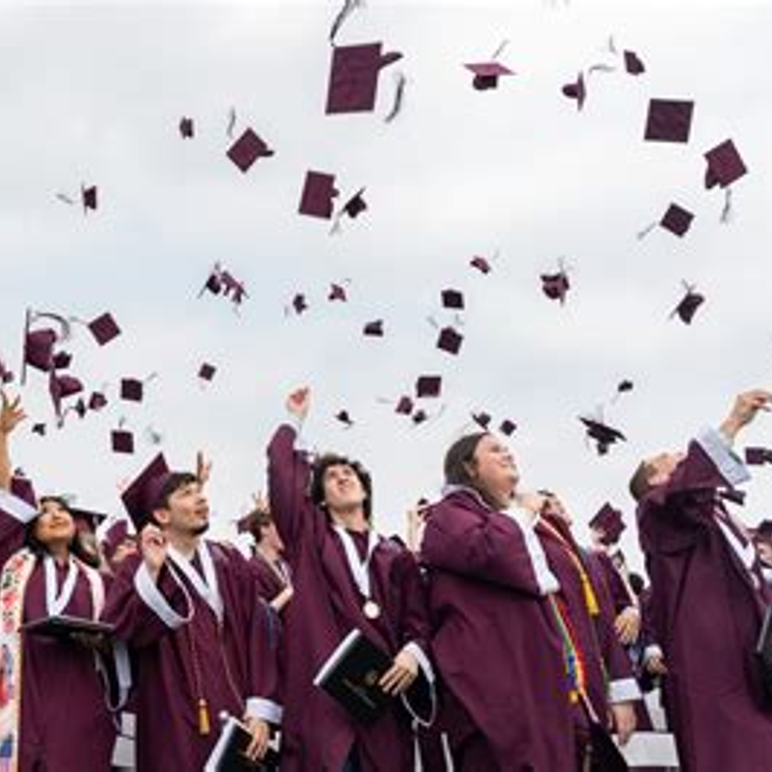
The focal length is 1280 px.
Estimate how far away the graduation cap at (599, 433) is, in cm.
841.4
